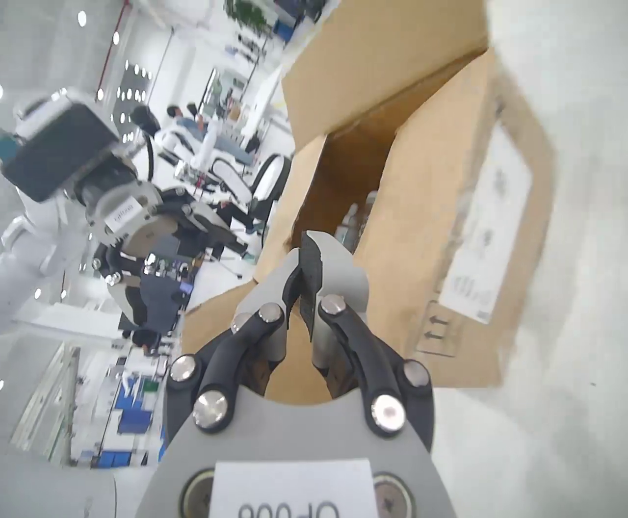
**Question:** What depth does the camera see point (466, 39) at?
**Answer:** In camera coordinates, point (466, 39) has a depth of 0.148 m.

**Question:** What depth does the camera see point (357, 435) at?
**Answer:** In camera coordinates, point (357, 435) has a depth of 0.052 m.

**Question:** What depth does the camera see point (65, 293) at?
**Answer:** In camera coordinates, point (65, 293) has a depth of 5.508 m.

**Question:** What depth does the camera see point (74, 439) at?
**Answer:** In camera coordinates, point (74, 439) has a depth of 3.982 m.

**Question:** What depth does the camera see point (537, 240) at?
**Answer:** In camera coordinates, point (537, 240) has a depth of 0.197 m.

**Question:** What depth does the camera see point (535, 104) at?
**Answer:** In camera coordinates, point (535, 104) has a depth of 0.242 m.

